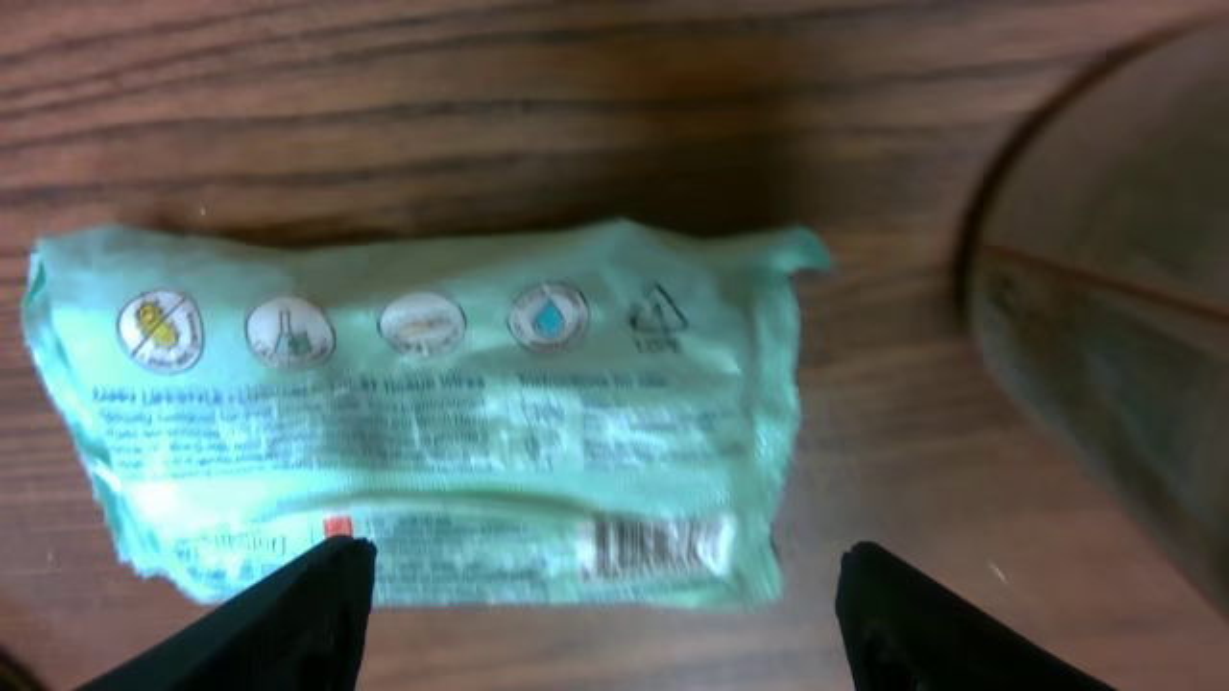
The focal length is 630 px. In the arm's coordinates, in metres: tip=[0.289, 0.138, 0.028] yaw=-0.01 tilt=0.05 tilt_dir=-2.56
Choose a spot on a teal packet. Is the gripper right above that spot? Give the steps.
Teal packet: pixel (502, 404)
Spot straight below the gripper: (613, 499)
Gap right in the image ~ -0.018 m
Gap up in the image ~ 0.020 m
Image right, in the arm's axes = (cos(yaw), sin(yaw)) = (cos(-0.01), sin(-0.01)) = (1.000, -0.010)
Image up, in the arm's axes = (-sin(yaw), cos(yaw)) = (0.010, 1.000)
Move = gap right * image right + gap up * image up = -0.018 * (1.000, -0.010) + 0.020 * (0.010, 1.000) = (-0.018, 0.020) m
New position = tip + move = (0.289, 0.138) + (-0.018, 0.020) = (0.271, 0.158) m
Distance to move = sqrt((-0.018)**2 + 0.020**2) = 0.027 m
Lined up (within 0.02 m)? 0.027 >= 0.02, so no
